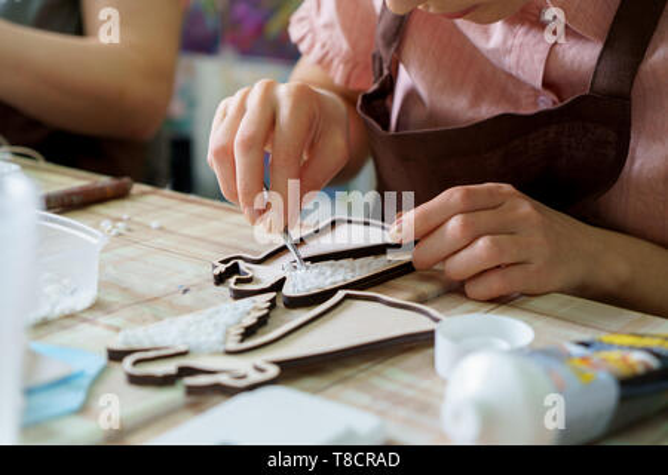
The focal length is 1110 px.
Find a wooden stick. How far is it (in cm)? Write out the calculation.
Location: (88, 193)
Edge pixels: (45, 204), (132, 183)
Span in pixels = sqrt((132 - 45)^2 + (204 - 183)^2) = 89 px
True span ≈ 8.8 cm
Depth = focal length * true span / span in pixels = 1110 * 8.8 / 89 = 109.8 cm
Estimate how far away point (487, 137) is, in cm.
96.6
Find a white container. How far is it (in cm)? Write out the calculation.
Location: (66, 267)
Edge pixels: (58, 316), (71, 220)
Span in pixels = sqrt((71 - 58)^2 + (316 - 220)^2) = 97 px
True span ≈ 7.2 cm
Depth = focal length * true span / span in pixels = 1110 * 7.2 / 97 = 82.4 cm
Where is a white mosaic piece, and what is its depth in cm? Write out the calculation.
Location: (190, 328)
Edge pixels: (119, 345), (259, 303)
Span in pixels = sqrt((259 - 119)^2 + (345 - 303)^2) = 146 px
True span ≈ 9.7 cm
Depth = focal length * true span / span in pixels = 1110 * 9.7 / 146 = 73.7 cm
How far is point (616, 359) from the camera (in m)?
0.649
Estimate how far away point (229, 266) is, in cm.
87.1
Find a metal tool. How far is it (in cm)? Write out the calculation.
Location: (291, 245)
Edge pixels: (264, 186), (302, 267)
Span in pixels = sqrt((302 - 264)^2 + (267 - 186)^2) = 89 px
True span ≈ 7.2 cm
Depth = focal length * true span / span in pixels = 1110 * 7.2 / 89 = 89.8 cm
